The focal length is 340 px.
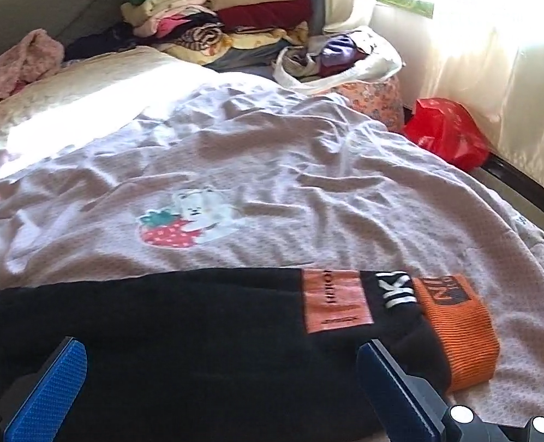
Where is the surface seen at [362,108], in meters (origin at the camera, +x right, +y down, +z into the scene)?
(0.373, -0.454, 1.278)

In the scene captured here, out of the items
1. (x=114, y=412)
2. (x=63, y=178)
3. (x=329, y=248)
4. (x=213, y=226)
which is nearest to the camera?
(x=114, y=412)

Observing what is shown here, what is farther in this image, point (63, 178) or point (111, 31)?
point (111, 31)

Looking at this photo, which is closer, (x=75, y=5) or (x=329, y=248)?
(x=329, y=248)

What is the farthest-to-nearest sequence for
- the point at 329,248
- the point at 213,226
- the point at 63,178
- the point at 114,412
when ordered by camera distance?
the point at 63,178 > the point at 213,226 > the point at 329,248 > the point at 114,412

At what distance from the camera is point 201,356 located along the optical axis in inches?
6.66

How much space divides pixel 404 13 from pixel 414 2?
0.287ft

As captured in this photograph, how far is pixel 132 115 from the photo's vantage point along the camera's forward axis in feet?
1.672

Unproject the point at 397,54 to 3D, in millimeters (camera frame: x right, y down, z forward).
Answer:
(569, -727, 1270)

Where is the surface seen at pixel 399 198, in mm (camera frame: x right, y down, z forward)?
(117, -21, 291)

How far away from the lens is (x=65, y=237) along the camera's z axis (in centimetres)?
24.1

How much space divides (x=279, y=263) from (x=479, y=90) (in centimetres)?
140.7

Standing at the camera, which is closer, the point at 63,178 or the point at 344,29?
the point at 63,178

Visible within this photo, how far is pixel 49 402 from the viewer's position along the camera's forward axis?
0.067m

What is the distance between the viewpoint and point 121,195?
0.293 metres

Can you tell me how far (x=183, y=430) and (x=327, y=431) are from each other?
0.232ft

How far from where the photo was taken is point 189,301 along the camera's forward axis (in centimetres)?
19.6

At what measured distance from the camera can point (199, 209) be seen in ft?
0.972

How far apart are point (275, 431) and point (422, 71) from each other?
63.56 inches

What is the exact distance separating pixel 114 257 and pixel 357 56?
1.367 m

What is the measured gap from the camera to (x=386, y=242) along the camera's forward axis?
0.822 feet

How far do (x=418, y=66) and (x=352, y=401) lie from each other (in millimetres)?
1592

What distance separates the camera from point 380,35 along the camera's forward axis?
1431 mm
